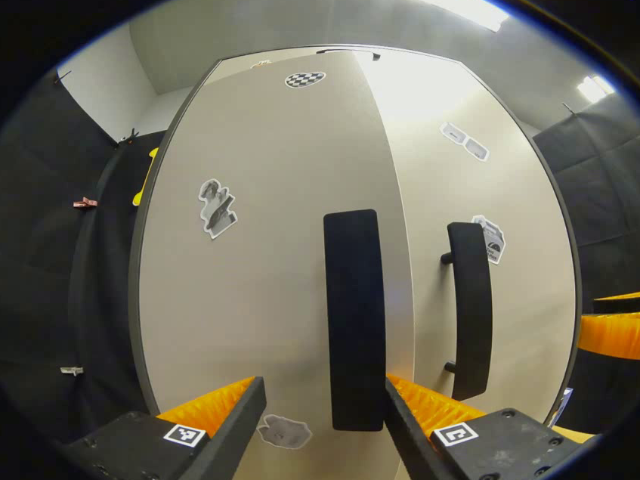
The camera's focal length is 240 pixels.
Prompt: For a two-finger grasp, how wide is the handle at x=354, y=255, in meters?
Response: 0.028 m

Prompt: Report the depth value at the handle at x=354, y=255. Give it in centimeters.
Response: 12.1 cm

